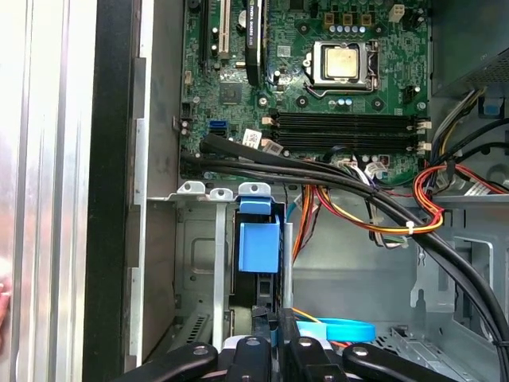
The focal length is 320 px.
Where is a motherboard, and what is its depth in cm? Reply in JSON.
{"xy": [294, 79], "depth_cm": 31.2}
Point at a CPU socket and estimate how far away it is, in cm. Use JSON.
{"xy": [345, 67], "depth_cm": 30.7}
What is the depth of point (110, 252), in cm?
15.2
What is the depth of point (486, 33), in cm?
24.3
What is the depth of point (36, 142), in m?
0.330
